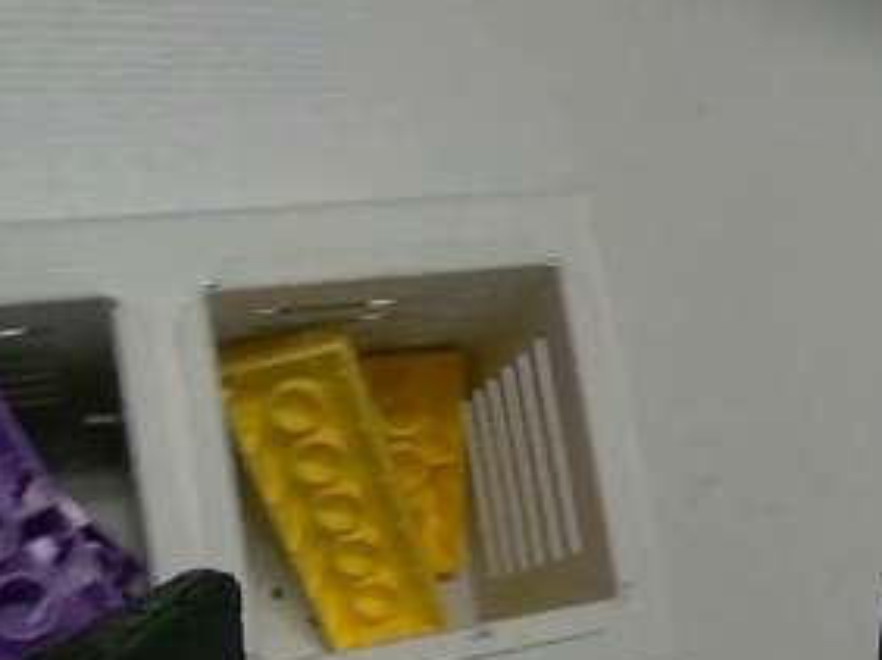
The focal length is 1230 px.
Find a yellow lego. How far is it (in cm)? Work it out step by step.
Location: (298, 408)
Edge pixels: (267, 511), (392, 469)
Apparent size = sqrt((392 - 267)**2 + (511 - 469)**2) = 132 px
Physical size ~ 3.2 cm
Distance = focal length * physical size / apparent size = 1230 * 3.2 / 132 = 29.8 cm
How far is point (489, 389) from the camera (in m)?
0.319
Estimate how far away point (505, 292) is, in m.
0.278
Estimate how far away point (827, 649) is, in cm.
42.3
